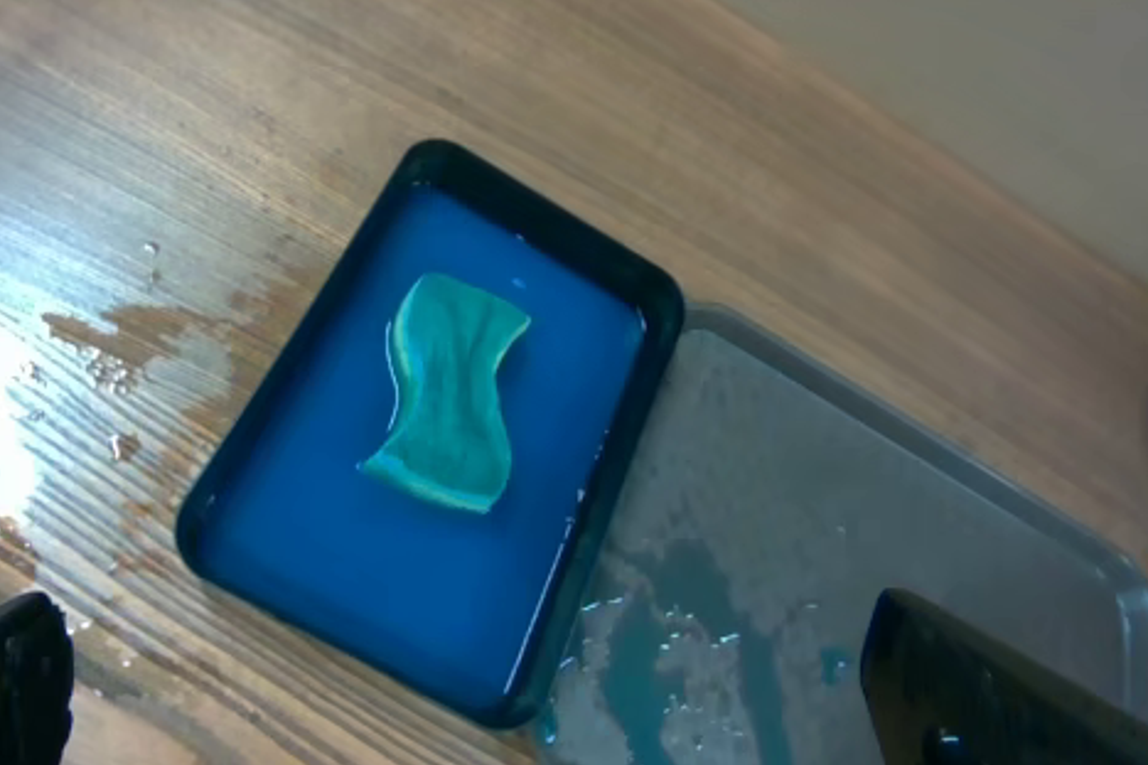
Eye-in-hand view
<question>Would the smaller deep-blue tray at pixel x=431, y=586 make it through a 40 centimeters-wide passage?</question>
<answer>Yes</answer>
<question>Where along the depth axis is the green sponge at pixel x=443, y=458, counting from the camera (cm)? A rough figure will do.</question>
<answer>~39 centimeters</answer>
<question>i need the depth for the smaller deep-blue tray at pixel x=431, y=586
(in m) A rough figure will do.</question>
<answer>~0.40 meters</answer>
